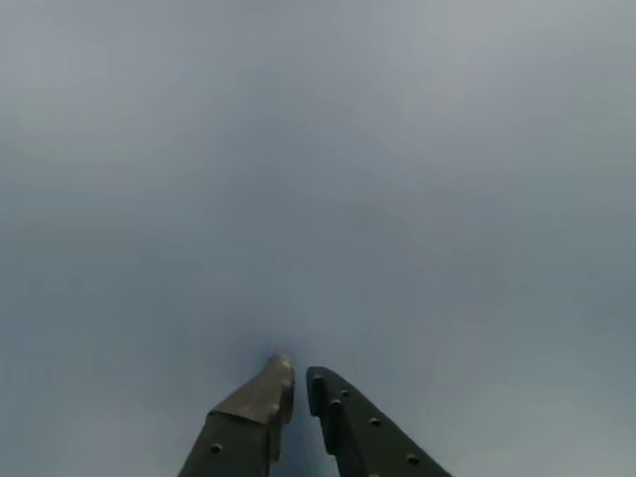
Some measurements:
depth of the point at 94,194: 13.7 centimeters
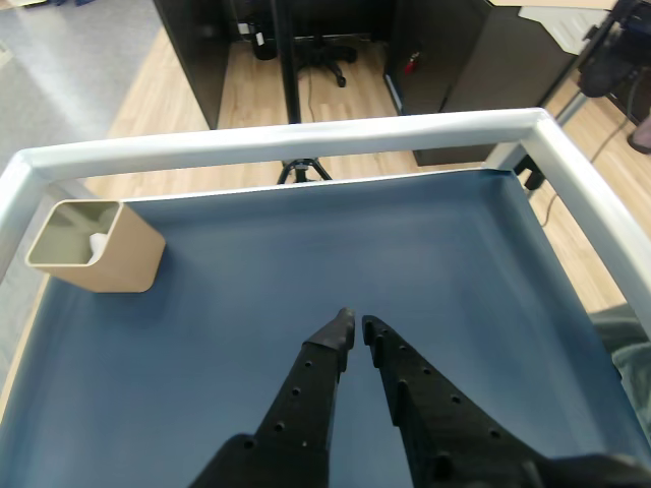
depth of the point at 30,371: 18.2 centimeters
